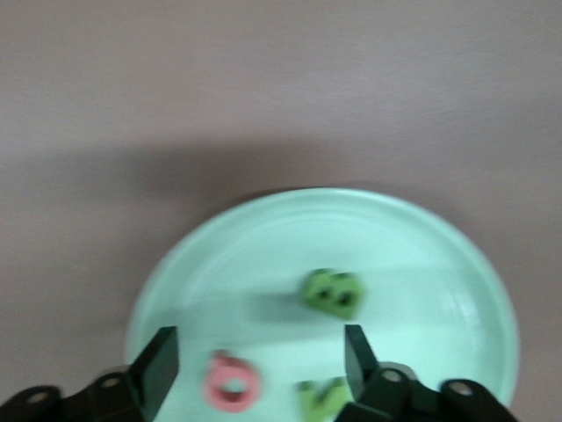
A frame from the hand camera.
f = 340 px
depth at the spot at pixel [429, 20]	6.4 in
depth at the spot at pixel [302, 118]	6.8 in
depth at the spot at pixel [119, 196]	7.2 in
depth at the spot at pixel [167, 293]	6.9 in
